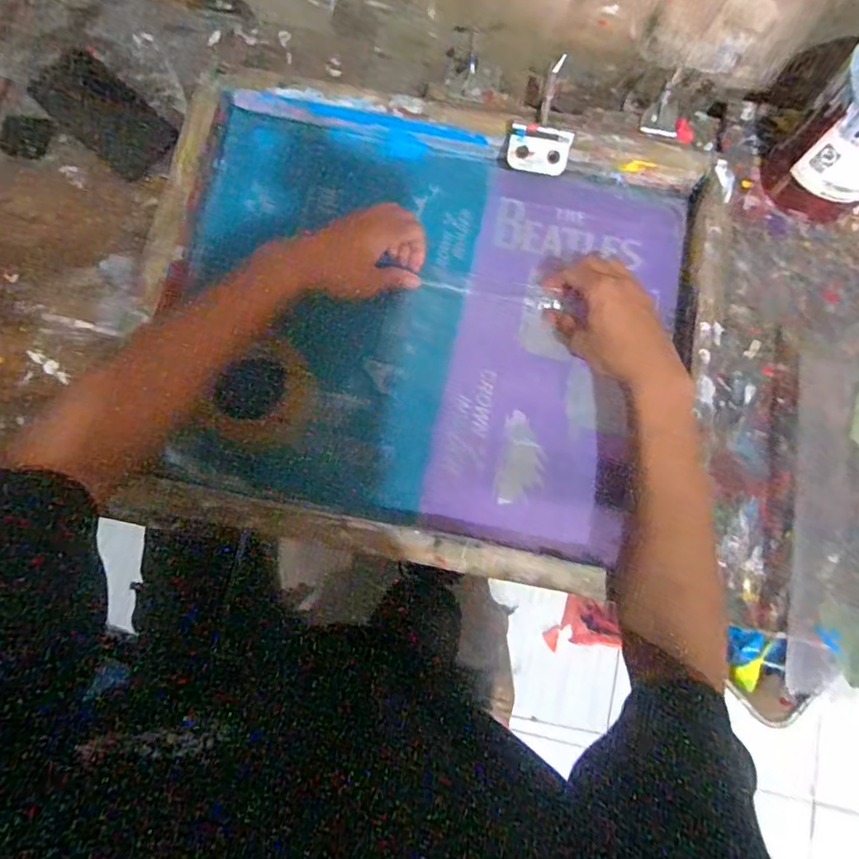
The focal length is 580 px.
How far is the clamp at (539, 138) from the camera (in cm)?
57.3
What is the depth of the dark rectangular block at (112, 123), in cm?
61.8
